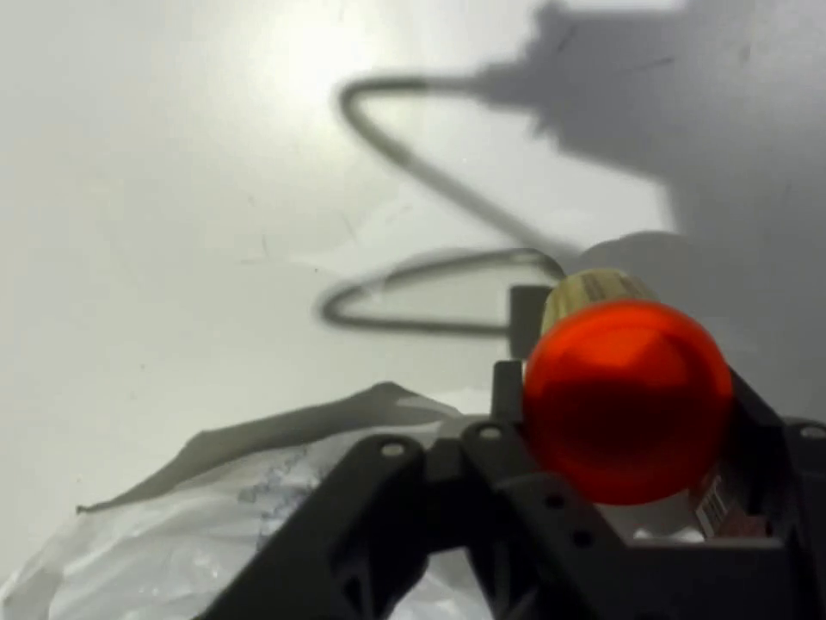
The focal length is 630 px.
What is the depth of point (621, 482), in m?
0.15
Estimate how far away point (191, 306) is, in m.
0.24
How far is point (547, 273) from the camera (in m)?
0.24
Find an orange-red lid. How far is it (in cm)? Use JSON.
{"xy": [628, 395], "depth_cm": 14.6}
